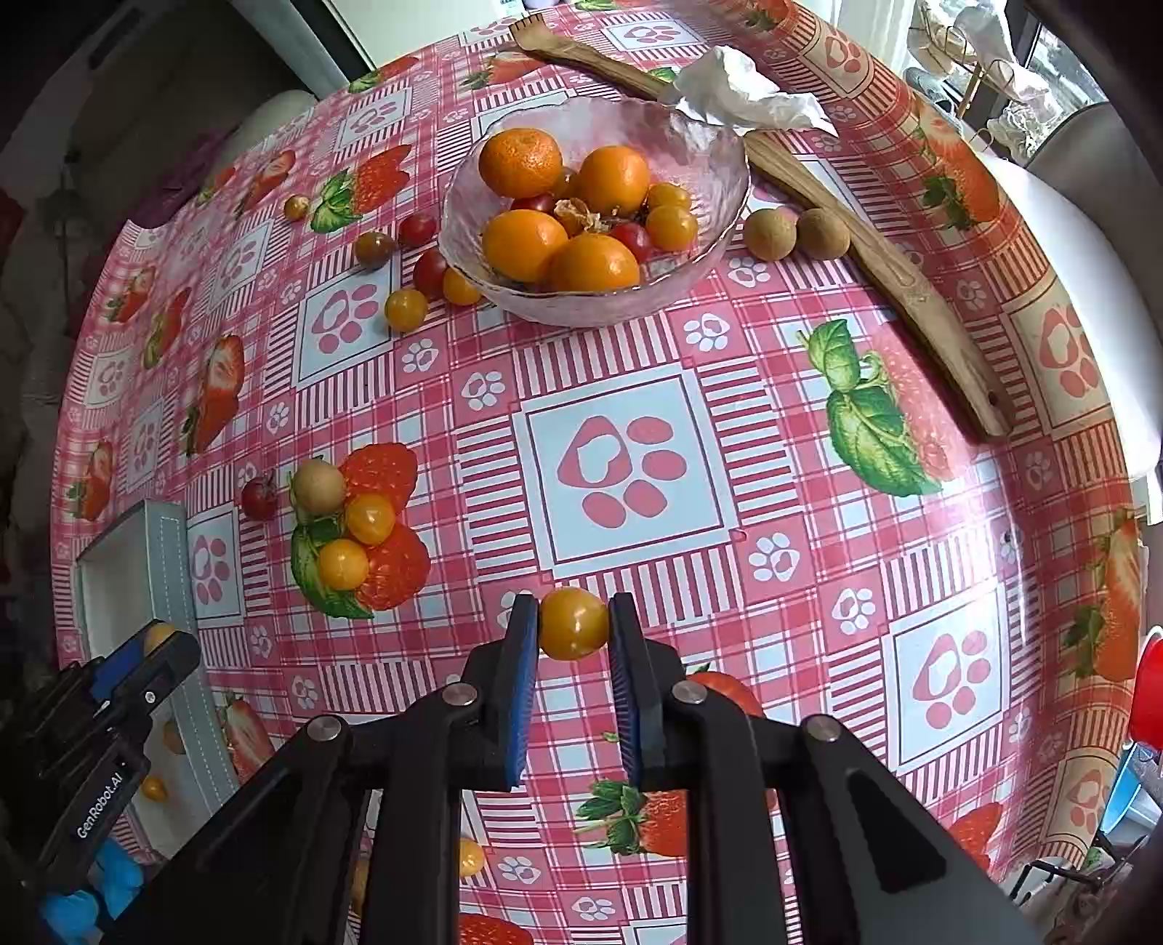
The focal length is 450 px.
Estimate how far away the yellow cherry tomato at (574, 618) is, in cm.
12.2
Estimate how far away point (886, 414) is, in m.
0.150
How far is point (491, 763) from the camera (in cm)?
6.2
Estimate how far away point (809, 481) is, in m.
0.154
